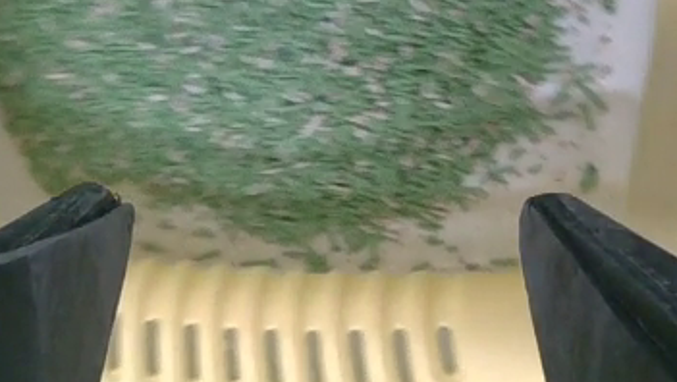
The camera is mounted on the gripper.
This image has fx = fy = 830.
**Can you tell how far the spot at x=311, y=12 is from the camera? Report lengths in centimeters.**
Roughly 26.4 cm.

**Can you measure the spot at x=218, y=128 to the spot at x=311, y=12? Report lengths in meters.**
Roughly 0.052 m.

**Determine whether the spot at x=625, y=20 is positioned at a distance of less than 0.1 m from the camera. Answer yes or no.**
No.

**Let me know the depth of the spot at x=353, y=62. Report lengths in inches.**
Roughly 10.6 in.

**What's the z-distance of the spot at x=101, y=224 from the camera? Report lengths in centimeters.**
Roughly 13.4 cm.

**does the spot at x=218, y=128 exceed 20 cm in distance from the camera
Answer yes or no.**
Yes.

